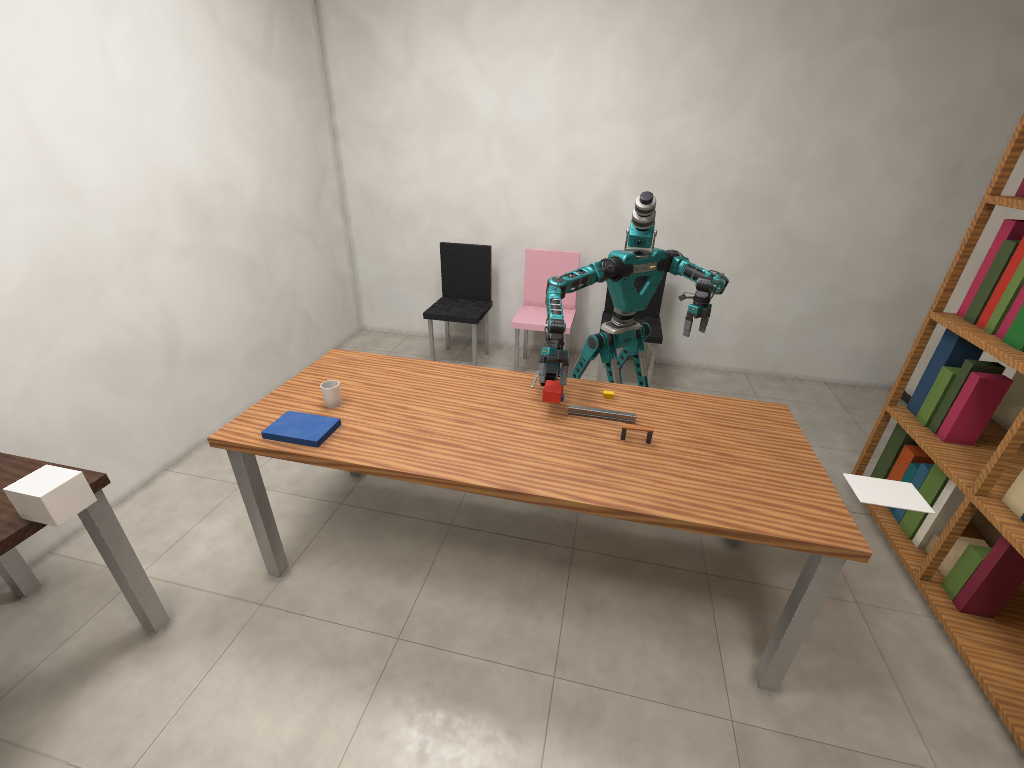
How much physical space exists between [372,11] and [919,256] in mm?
4177

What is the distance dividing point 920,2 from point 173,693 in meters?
4.86

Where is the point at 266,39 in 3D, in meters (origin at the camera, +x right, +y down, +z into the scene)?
(-1.553, -2.180, 2.911)

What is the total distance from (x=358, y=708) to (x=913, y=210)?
4.19 m

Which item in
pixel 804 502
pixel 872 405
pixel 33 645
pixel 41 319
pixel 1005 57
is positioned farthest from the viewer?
pixel 872 405

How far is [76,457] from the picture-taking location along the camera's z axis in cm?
213.9

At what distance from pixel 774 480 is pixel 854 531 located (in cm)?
24.6

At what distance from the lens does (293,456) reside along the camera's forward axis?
5.143 ft

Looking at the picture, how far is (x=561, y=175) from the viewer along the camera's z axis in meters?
3.45

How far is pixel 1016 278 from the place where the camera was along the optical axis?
179.0cm

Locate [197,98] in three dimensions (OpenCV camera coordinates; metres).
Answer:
(-1.712, -1.554, 2.504)

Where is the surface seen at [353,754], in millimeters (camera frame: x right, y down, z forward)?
(-493, 1152, 1431)

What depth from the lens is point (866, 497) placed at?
142.0 centimetres

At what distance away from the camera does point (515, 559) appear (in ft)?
6.89

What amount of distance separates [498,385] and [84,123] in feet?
7.00

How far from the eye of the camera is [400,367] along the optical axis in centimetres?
214.1

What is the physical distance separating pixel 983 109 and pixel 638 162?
2.00m

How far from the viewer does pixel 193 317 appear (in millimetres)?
2650

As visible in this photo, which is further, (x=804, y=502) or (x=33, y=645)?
(x=33, y=645)

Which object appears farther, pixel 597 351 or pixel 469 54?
pixel 469 54

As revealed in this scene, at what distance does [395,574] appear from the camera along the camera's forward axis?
2015 mm

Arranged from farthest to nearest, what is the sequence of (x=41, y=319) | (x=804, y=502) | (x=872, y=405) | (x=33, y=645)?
(x=872, y=405)
(x=41, y=319)
(x=33, y=645)
(x=804, y=502)

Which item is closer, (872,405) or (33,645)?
(33,645)
